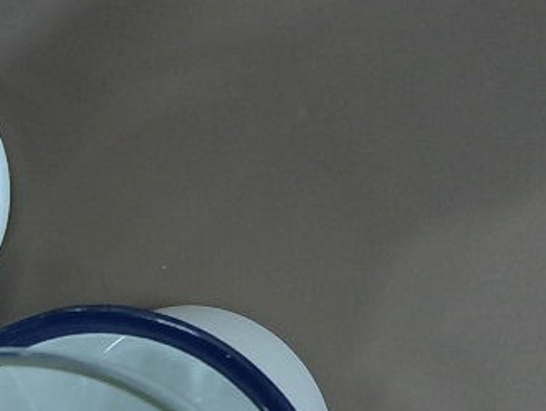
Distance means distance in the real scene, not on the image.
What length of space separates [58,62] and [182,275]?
0.09m

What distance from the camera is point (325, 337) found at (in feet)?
0.87

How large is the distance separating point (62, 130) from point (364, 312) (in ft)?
0.40

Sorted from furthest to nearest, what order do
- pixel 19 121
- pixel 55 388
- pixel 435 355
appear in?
1. pixel 19 121
2. pixel 435 355
3. pixel 55 388

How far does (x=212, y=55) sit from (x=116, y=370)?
5.31 inches

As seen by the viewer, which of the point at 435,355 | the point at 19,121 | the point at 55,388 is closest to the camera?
the point at 55,388

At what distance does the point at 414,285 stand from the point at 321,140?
0.187 feet

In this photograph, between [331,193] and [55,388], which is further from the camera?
[331,193]

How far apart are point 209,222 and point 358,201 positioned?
51 mm

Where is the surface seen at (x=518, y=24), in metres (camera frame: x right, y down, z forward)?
(0.080, -0.059, 0.260)

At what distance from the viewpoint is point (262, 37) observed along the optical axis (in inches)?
10.86

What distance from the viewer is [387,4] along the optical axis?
0.27 m

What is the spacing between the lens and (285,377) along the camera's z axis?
0.836ft

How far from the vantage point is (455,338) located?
0.846ft

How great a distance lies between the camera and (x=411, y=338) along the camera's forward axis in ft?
0.85

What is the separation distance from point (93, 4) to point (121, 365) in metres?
0.16

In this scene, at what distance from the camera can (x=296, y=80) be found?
0.27m

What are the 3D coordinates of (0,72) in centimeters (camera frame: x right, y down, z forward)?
(-9.7, -4.7, 29.3)

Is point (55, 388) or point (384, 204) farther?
point (384, 204)

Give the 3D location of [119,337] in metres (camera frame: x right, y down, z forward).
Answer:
(-0.034, 0.029, 0.181)

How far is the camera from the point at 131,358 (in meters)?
0.18

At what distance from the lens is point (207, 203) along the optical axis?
10.85 inches

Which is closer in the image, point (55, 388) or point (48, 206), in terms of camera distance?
point (55, 388)
